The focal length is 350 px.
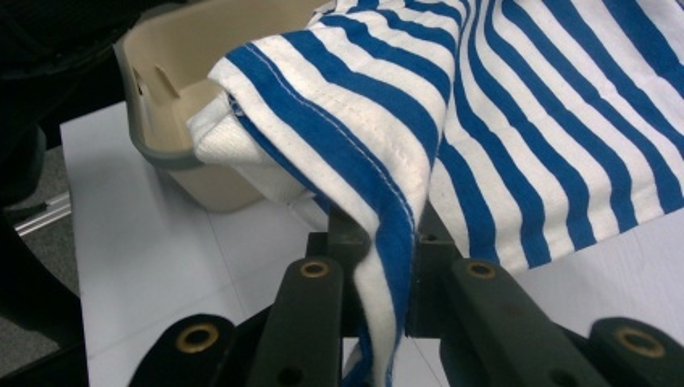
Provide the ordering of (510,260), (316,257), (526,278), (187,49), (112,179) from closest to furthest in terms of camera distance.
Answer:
(316,257) < (510,260) < (526,278) < (112,179) < (187,49)

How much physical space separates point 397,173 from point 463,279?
0.030 meters

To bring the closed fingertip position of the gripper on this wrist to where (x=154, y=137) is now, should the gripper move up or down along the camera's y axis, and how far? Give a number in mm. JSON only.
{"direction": "up", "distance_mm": 47}

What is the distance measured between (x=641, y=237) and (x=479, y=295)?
266 mm

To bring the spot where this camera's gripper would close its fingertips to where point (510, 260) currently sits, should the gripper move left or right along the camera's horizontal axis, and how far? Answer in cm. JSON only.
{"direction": "right", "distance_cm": 5.2}

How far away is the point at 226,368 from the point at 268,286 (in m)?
0.208

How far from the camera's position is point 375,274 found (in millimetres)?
78

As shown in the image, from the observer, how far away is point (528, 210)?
0.118 metres

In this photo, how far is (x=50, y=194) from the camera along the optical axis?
45.71 inches

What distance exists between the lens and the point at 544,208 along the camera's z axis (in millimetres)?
118

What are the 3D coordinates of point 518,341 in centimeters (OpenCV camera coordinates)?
(2.6, 2.2, 5.2)

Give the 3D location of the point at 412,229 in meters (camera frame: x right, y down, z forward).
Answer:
(0.016, 0.009, 0.081)

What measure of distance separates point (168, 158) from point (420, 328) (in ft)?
0.607

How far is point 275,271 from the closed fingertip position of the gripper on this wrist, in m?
0.165

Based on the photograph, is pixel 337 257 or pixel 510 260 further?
pixel 510 260

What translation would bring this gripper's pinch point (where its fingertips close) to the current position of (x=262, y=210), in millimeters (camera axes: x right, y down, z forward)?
(-74, 8, 175)

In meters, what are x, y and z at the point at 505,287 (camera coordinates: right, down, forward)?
(0.031, 0.018, 0.065)

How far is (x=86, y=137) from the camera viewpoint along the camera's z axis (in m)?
0.351

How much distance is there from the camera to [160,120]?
0.303m

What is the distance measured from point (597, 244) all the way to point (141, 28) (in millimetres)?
412

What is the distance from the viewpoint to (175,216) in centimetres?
29.2

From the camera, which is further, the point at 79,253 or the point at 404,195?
the point at 79,253

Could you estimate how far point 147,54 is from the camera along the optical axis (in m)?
0.325

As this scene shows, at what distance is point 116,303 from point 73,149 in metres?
0.184

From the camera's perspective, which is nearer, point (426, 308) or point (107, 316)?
point (426, 308)

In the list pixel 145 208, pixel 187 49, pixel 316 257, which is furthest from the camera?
pixel 187 49

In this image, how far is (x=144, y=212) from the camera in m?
0.297
